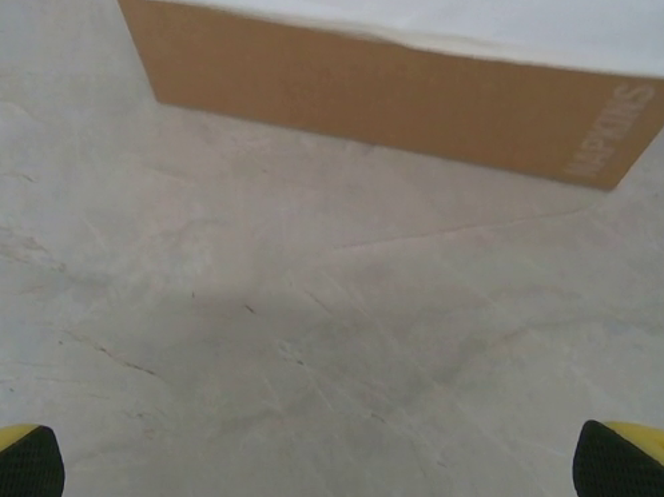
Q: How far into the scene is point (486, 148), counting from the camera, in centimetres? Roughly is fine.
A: 21 cm
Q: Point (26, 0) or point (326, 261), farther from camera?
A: Point (26, 0)
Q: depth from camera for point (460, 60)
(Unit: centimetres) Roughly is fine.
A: 18 cm
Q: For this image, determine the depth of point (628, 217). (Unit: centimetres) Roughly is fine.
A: 21 cm
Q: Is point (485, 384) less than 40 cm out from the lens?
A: Yes
